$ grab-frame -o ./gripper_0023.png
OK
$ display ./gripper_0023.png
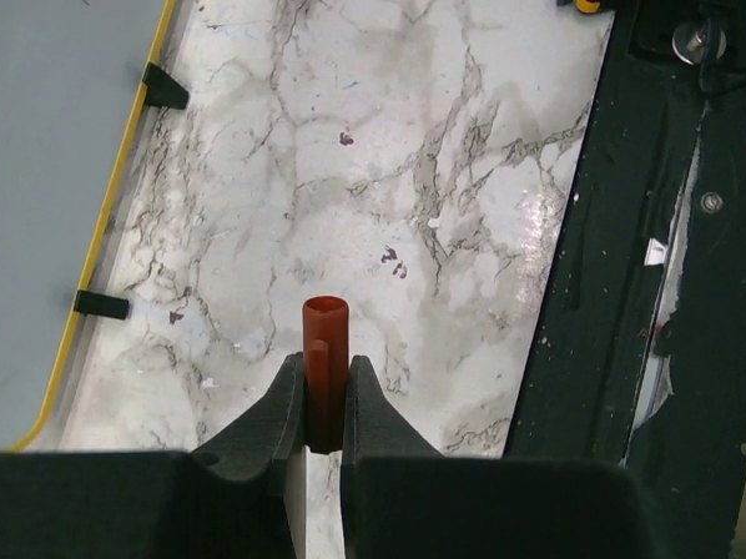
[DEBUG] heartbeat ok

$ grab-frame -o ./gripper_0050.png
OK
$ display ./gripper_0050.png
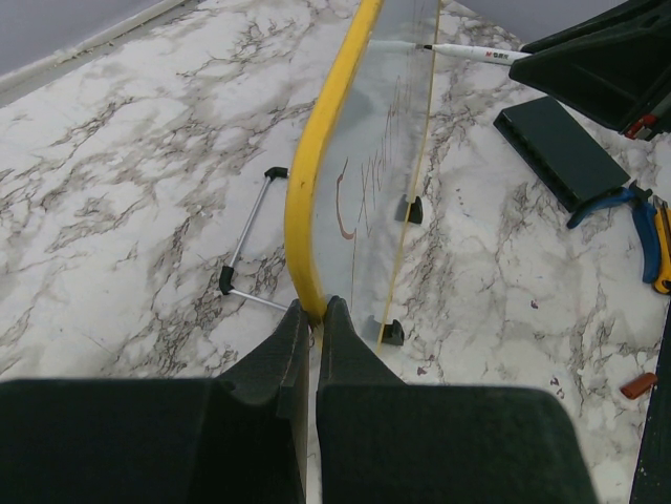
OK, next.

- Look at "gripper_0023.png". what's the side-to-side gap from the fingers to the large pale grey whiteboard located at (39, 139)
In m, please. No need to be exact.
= 0.15 to the left
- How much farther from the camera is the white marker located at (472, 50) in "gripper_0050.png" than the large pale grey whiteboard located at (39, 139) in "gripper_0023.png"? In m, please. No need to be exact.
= 0.04
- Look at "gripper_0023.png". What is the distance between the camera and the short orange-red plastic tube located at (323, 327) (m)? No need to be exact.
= 0.11
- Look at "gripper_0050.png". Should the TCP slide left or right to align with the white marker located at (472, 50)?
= right
